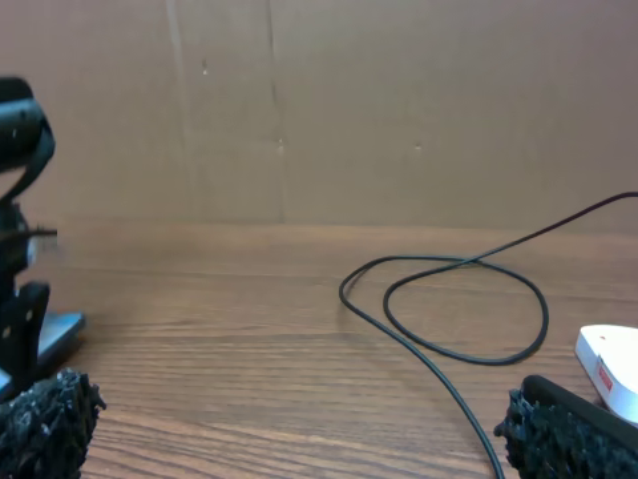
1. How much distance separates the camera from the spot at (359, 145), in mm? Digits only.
590
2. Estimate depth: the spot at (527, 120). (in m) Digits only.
0.542
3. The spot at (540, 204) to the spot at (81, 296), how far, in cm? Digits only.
58.6
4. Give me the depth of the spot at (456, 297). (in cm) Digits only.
45.2
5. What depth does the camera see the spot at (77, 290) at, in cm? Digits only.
50.0
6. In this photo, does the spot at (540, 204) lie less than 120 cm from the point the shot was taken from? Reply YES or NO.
YES
